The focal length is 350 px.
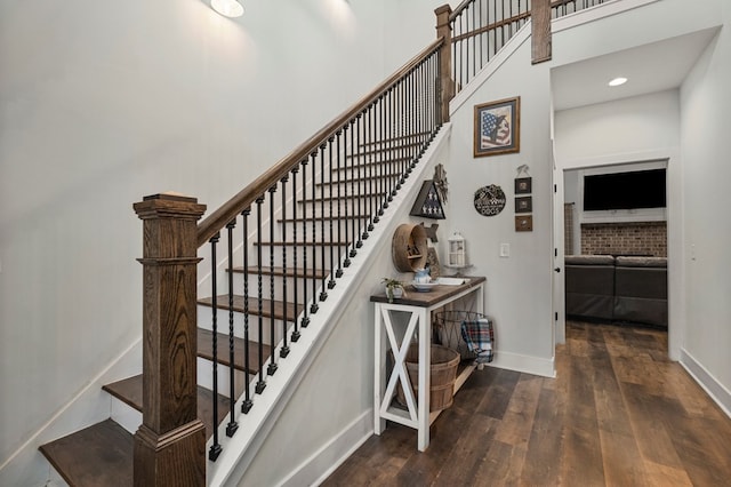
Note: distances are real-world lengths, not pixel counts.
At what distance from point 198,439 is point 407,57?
5.14 m

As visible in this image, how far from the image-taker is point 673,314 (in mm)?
3273

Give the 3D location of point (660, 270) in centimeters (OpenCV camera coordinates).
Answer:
(377, 34, 448)

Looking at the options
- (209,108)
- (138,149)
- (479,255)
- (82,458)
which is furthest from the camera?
(479,255)

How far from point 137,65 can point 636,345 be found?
16.6 ft

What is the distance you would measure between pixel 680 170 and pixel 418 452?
3.48m

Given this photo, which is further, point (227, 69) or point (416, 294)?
point (227, 69)

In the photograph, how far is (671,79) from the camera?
315 centimetres

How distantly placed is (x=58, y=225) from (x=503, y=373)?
320cm

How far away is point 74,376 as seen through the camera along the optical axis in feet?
5.84

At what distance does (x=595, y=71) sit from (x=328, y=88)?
2.49 m

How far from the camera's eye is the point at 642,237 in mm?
7352

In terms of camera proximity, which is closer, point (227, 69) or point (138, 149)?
point (138, 149)

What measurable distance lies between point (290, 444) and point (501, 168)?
8.84 feet

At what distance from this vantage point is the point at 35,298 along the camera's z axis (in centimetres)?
166

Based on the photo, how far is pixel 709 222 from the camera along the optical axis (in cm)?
261

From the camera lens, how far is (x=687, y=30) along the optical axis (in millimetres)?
2467

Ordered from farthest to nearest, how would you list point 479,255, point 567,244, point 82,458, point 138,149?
point 567,244, point 479,255, point 138,149, point 82,458

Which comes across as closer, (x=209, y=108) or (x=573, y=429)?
(x=573, y=429)

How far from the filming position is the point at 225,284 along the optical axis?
251 cm

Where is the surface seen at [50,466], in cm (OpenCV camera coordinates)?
(-145, 103, 162)

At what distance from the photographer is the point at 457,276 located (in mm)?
3180

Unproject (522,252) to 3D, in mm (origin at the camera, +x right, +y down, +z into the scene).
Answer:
(1351, 74, 3016)
